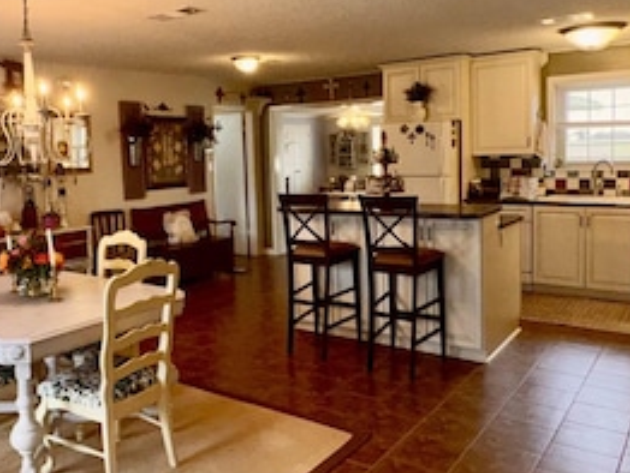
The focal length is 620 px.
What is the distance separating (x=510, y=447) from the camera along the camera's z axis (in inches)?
123

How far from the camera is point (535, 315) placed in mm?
5401

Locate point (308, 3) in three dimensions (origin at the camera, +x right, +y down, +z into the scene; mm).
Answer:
(-57, -1390, 3606)

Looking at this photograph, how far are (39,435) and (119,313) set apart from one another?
645 millimetres

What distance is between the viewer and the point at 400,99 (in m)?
6.22

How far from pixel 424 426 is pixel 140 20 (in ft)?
9.44

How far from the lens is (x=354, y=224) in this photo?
458 cm

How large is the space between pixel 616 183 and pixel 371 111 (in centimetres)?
407

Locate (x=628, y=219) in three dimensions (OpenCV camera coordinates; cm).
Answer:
(260, -18, 570)

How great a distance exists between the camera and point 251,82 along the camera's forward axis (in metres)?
7.51

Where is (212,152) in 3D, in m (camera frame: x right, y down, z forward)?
(-1.30, -1.06, 7.49)

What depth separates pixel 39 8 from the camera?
331 centimetres

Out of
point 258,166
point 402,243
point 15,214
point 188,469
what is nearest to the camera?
point 188,469

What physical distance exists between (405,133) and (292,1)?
9.45 feet

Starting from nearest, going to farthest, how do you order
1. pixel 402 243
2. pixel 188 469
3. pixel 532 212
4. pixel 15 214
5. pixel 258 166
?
pixel 188 469 → pixel 402 243 → pixel 15 214 → pixel 532 212 → pixel 258 166

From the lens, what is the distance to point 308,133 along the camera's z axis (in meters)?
9.76

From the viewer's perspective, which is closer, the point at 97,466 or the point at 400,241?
the point at 97,466

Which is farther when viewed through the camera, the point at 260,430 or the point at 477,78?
the point at 477,78

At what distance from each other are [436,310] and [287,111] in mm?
4372

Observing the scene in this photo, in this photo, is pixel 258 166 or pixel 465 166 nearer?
pixel 465 166

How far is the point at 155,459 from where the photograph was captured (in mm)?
2896

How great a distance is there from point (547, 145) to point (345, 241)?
9.24 feet

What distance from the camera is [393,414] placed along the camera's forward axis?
3461 millimetres
